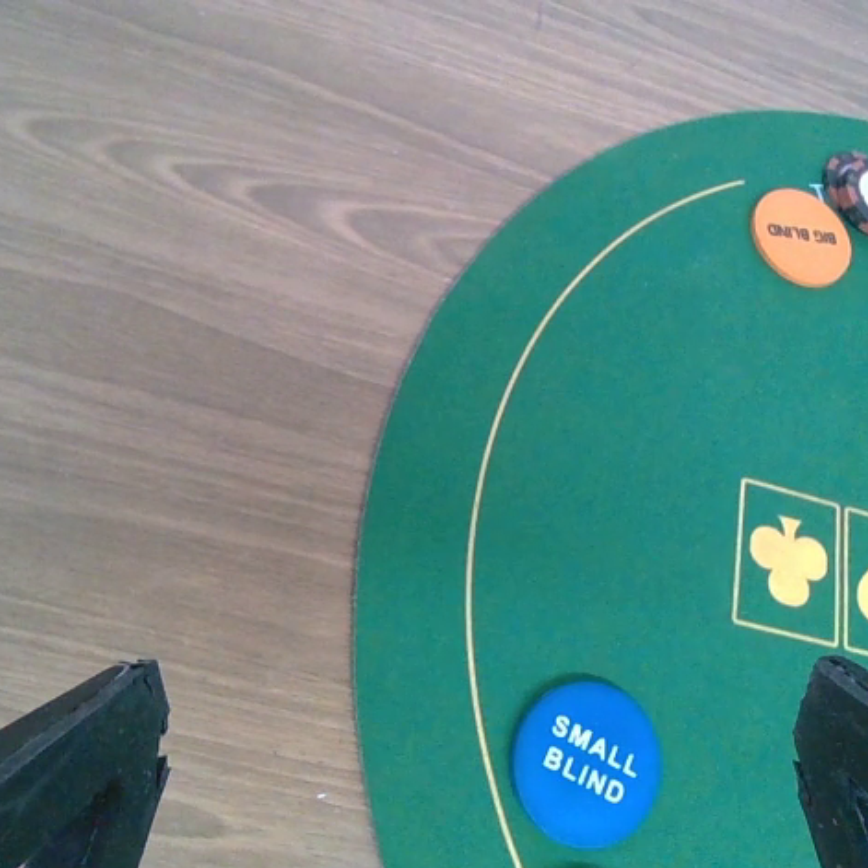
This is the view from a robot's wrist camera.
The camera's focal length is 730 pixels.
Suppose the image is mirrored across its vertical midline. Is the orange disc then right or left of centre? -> Left.
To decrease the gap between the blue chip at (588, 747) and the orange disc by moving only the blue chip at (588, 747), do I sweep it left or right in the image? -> Right.
